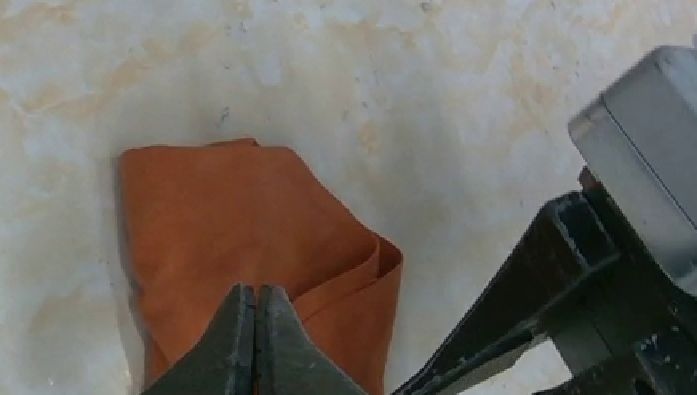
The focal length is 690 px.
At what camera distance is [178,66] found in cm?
25.5

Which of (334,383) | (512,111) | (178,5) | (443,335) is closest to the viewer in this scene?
(334,383)

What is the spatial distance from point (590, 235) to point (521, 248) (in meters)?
0.022

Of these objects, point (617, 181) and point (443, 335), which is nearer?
point (617, 181)

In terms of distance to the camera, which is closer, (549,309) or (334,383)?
(334,383)

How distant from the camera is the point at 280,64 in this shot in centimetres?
28.7

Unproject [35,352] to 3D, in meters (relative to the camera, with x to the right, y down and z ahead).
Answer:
(-0.097, 0.048, 0.203)

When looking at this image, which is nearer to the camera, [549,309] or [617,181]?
[617,181]

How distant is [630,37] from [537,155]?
14.6cm

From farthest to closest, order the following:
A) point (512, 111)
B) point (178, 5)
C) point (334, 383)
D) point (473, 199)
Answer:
1. point (512, 111)
2. point (473, 199)
3. point (178, 5)
4. point (334, 383)

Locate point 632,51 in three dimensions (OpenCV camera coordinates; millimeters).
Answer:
(181, -94, 476)

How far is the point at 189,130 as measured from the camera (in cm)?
25.3

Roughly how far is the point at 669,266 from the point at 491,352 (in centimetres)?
9.2

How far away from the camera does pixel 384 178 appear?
0.312 meters

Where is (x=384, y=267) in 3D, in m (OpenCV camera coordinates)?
(0.014, 0.029, 0.289)

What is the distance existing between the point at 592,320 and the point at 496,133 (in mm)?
182

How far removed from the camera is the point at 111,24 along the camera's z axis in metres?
0.240

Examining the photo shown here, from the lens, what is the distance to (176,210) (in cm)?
23.5

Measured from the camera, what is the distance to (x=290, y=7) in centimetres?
29.6

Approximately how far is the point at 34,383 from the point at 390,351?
0.148 metres

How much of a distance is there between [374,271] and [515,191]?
0.119 m

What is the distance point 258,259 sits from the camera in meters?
0.252

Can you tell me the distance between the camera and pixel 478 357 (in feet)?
0.720
